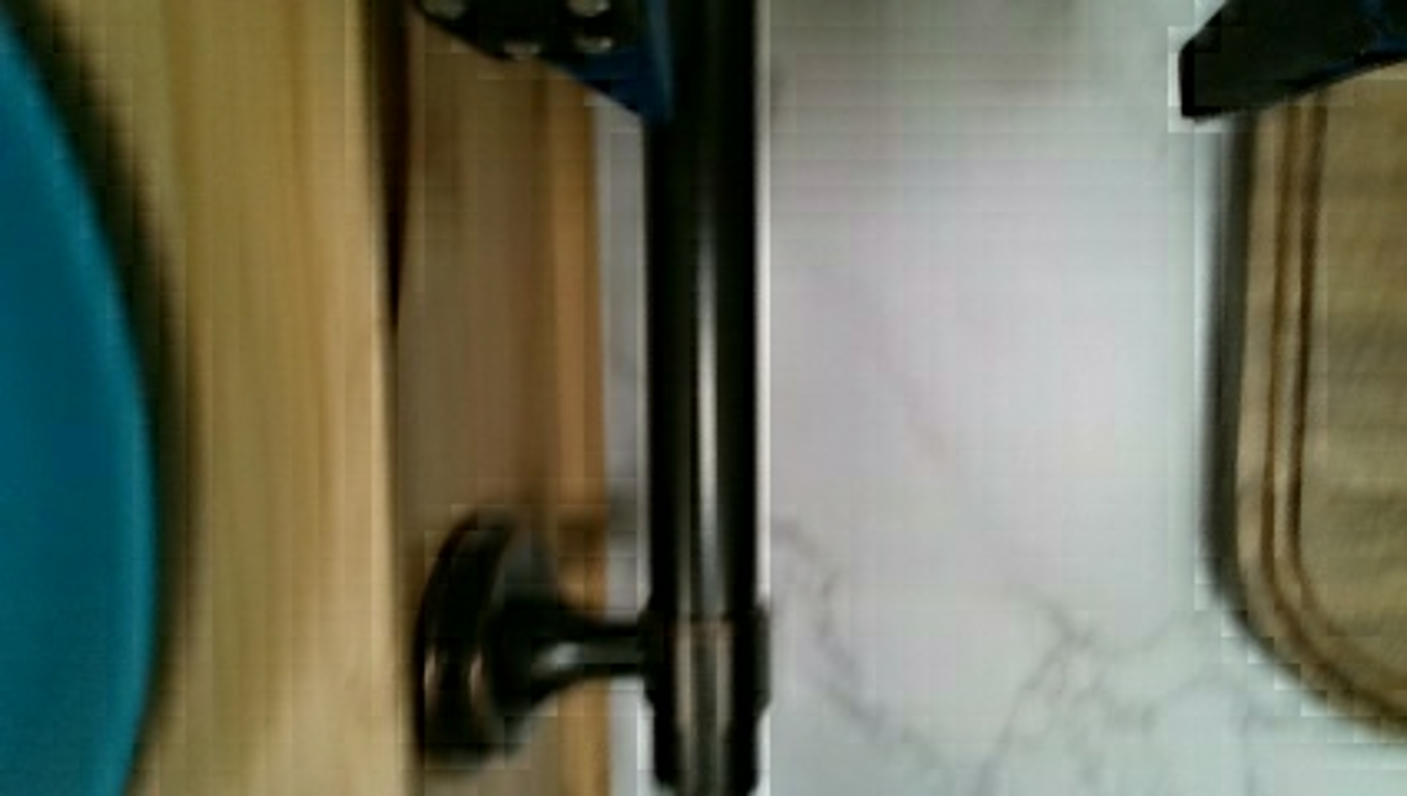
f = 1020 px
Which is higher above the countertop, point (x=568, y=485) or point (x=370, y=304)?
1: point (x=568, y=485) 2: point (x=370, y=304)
2: point (x=370, y=304)
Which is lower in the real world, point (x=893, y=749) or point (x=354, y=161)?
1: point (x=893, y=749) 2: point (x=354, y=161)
1: point (x=893, y=749)
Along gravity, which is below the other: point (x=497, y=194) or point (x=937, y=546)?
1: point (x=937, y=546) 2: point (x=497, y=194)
1: point (x=937, y=546)
